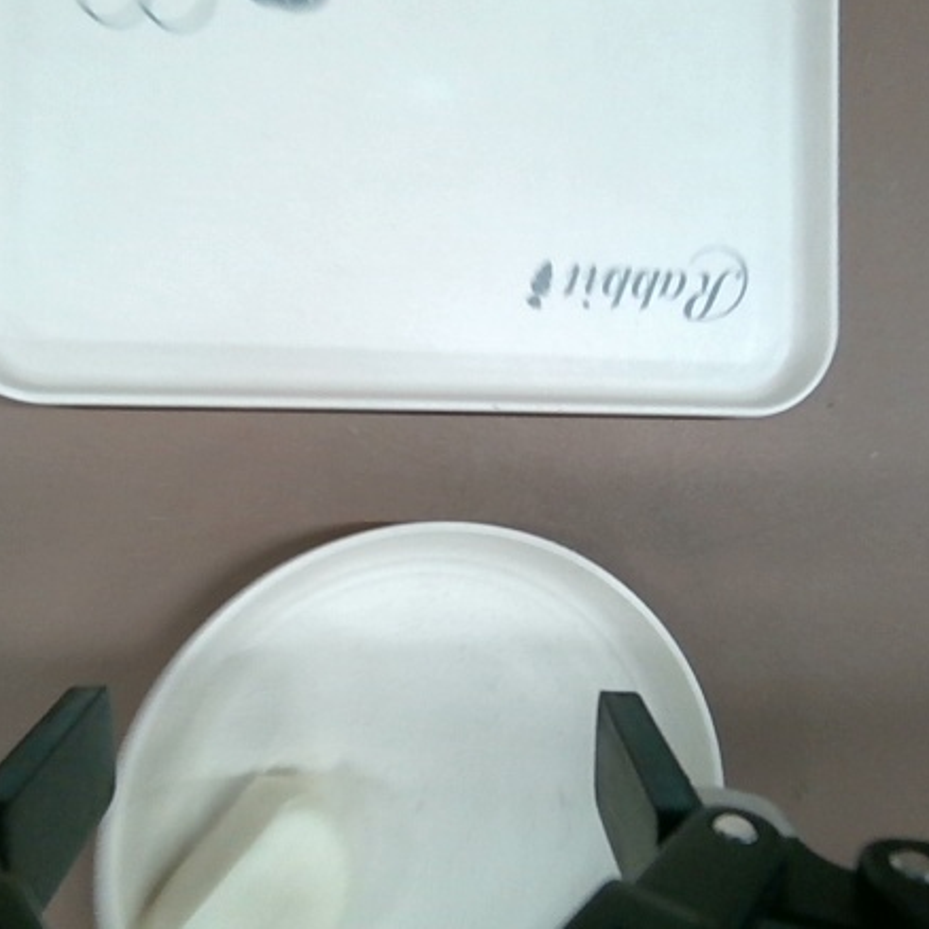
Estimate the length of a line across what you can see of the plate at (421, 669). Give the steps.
Physical size ≈ 18.5 cm
Opposite edges: (134, 726), (711, 726)
Apparent size = 711 − 134 = 577 px
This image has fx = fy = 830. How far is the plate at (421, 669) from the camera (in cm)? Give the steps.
Distance = focal length × physical size / apparent size = 830 × 18.5 / 577 = 26.6 cm
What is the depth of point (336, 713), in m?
0.270
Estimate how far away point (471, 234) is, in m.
0.280
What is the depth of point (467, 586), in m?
0.276
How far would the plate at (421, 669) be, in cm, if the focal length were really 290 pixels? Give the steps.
Distance = focal length × physical size / apparent size = 290 × 18.5 / 577 = 9.3 cm
